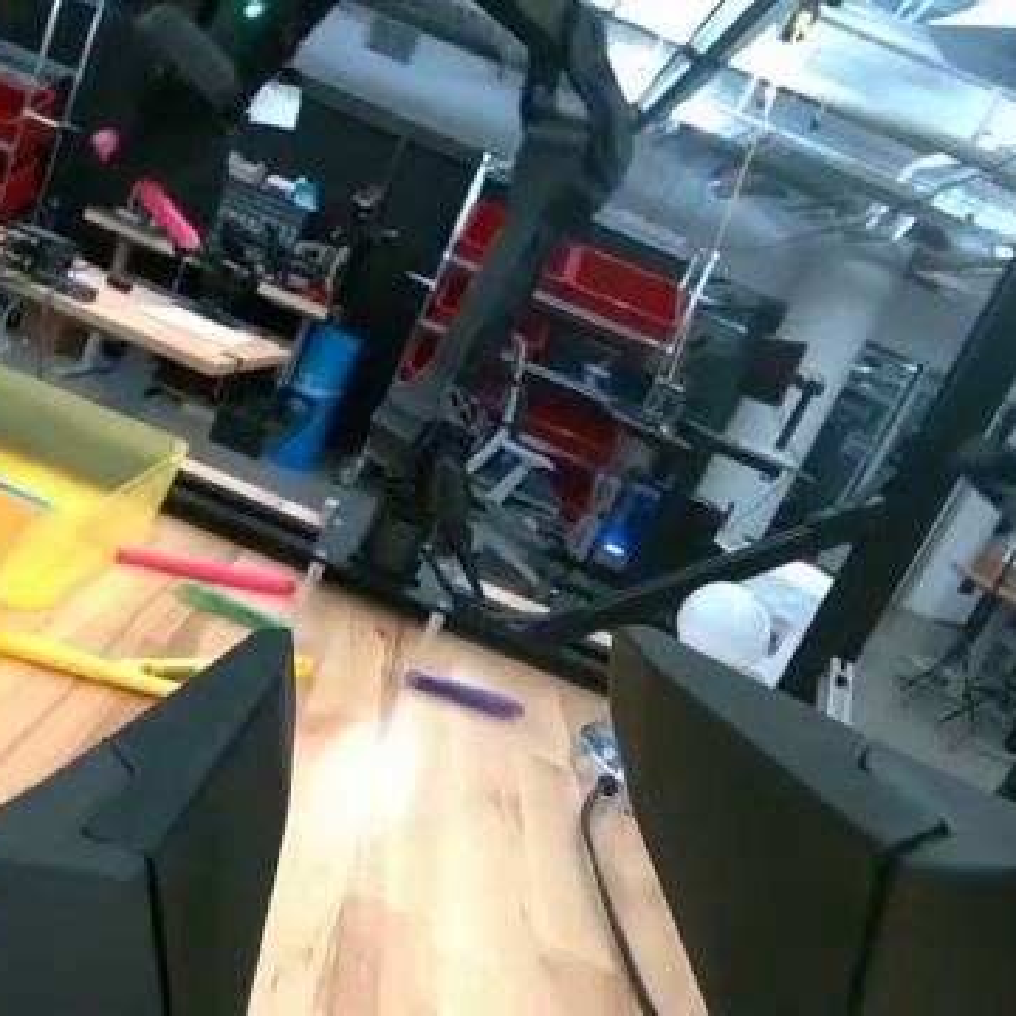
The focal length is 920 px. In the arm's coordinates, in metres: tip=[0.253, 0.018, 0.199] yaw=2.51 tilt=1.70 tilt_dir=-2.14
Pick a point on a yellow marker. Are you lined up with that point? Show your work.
Yellow marker: pixel (21, 647)
Spot straight below the gripper: below the picture
Gap right in the picture: about -0.132 m
Gap up in the picture: about 0.346 m
Picture right, in the arm's axes = (cos(yaw), sin(yaw)) = (cos(2.51), sin(2.51)) = (-0.807, 0.590)
Picture up, in the arm's axes = (-sin(yaw), cos(yaw)) = (-0.590, -0.807)
Move = gap right * picture right + gap up * picture up = -0.132 * (-0.807, 0.590) + 0.346 * (-0.590, -0.807) = (-0.098, -0.357) m
Goal = tip + move = (0.253, 0.018) + (-0.098, -0.357) = (0.155, -0.339) m
Length of the move = sqrt((-0.098)^2 + (-0.357)^2) = 0.370 m
Lined up (within 0.02 m)? 0.370 >= 0.02, so no
